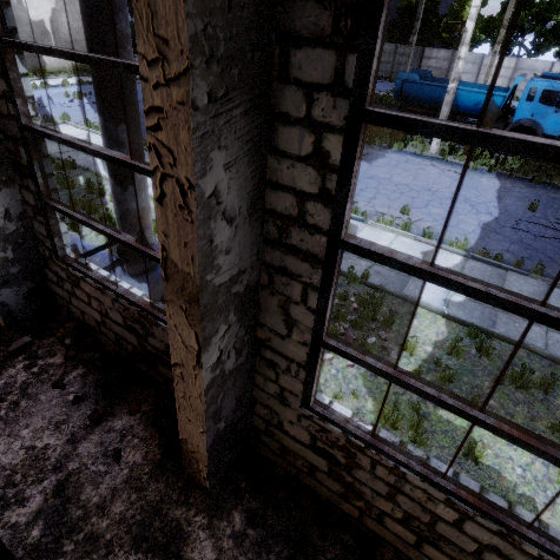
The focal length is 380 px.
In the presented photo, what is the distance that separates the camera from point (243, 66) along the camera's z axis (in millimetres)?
2246

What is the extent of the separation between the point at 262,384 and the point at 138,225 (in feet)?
11.8

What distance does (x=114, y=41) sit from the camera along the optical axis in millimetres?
4697

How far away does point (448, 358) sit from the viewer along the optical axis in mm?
7384

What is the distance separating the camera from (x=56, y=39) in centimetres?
2803

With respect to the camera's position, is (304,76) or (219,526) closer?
(304,76)

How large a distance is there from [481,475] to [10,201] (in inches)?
312

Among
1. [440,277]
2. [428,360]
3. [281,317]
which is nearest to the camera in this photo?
[440,277]

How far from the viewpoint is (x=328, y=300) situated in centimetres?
326

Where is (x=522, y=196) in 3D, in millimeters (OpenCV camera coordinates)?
(9682, -3376, 14735)

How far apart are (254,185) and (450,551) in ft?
13.0

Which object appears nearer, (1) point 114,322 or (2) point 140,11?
(2) point 140,11

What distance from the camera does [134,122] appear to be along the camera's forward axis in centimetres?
541

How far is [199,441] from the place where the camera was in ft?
13.2

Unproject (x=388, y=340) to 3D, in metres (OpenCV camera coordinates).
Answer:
(2.18, 1.17, 7.67)

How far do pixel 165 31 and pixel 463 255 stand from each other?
10.4 metres

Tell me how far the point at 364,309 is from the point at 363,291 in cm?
42

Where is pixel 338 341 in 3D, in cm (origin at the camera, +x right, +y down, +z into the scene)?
(54, 55, 353)

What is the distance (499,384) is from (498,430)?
4696 millimetres

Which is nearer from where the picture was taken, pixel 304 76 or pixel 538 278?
pixel 304 76

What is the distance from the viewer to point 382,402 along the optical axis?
255 inches

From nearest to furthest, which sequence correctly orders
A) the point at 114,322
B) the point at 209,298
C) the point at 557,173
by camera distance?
1. the point at 209,298
2. the point at 114,322
3. the point at 557,173

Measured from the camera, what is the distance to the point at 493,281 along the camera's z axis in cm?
967
